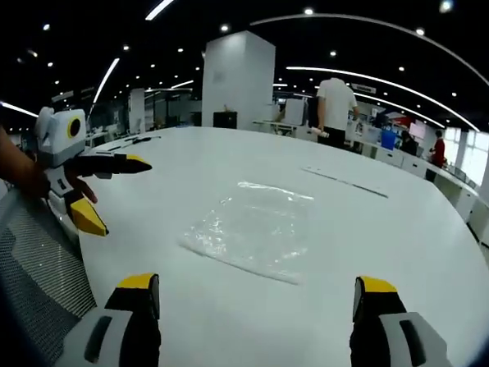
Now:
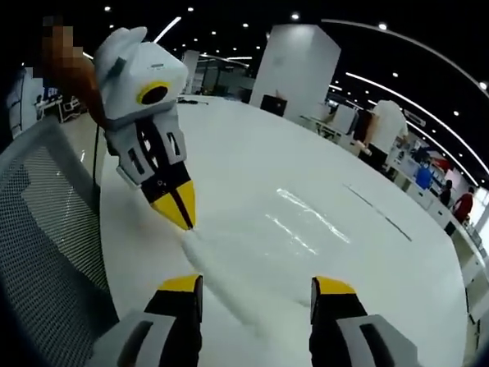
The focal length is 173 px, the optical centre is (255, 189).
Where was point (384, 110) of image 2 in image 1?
[328, 90]
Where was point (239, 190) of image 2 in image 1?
[200, 202]
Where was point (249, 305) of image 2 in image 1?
[229, 299]
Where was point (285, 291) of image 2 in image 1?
[263, 278]
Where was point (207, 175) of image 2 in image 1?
[169, 197]
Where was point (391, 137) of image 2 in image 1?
[344, 113]
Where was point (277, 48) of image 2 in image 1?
[215, 64]
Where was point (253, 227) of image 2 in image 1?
[217, 229]
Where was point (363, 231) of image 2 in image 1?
[332, 202]
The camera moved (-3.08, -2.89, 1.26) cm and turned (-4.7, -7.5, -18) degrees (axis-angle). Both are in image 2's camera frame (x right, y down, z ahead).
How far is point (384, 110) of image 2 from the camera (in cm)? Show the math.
In image 1: (328, 90)
Lens distortion: too large to triangulate
Depth by eye ≈ 113.6 cm
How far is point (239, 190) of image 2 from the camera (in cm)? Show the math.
In image 1: (200, 202)
Lens distortion: small
Corrected for the turn = (200, 202) rotated by (4.7, 7.5, 18) degrees = (225, 174)
Parallax in y = 174 - 190 = -16 px
Pixels from centre = 174 - 189 = -15 px
Depth = (focal length · move down - pixels from centre · move ahead) / parallax = (173 · (-2.89) - (-15) · 1.26) / (-16) = (-499.97 - (-18.9)) / (-16) = -481.07 / (-16) = 30.1 cm
